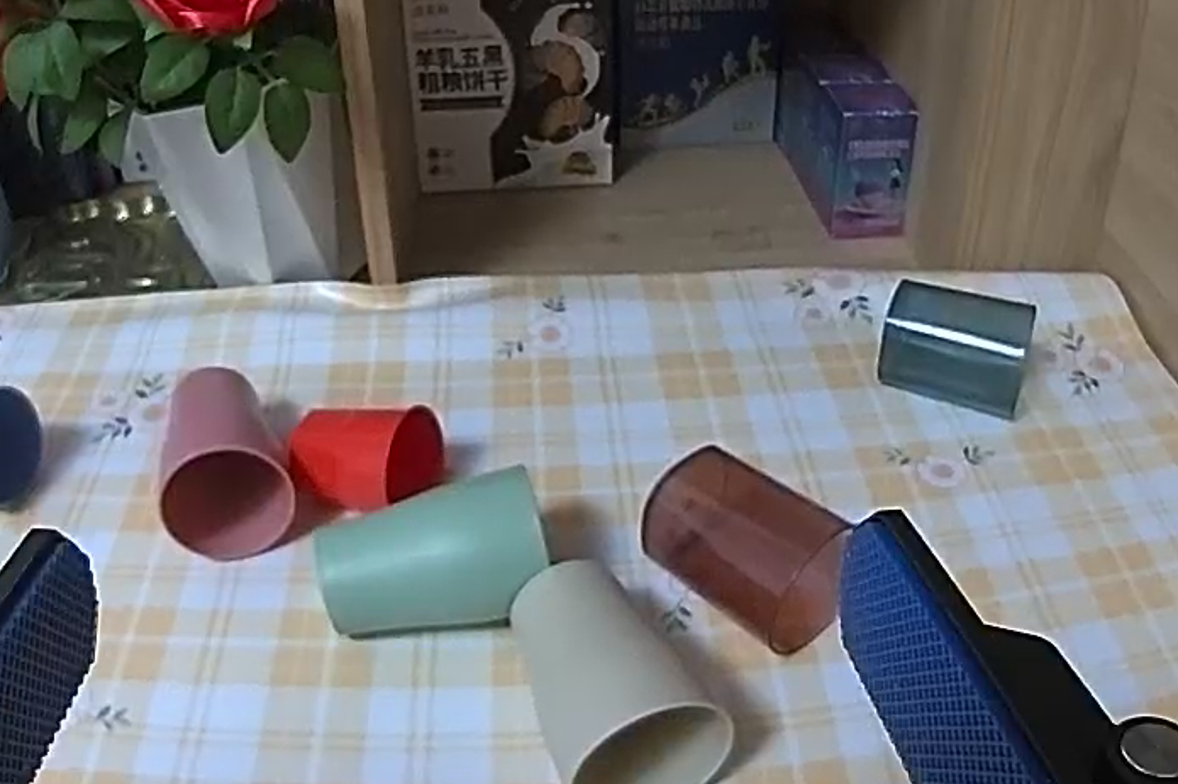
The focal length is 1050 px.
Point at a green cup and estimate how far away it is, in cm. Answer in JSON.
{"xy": [451, 554], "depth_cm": 46.7}
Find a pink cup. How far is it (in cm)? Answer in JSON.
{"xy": [224, 493], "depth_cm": 56.8}
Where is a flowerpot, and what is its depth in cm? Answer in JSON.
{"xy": [263, 219], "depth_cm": 73.2}
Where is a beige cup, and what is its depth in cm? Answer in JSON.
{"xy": [629, 715], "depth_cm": 36.6}
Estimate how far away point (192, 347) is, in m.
0.716
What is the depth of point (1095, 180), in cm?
67.9
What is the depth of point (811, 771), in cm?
40.3
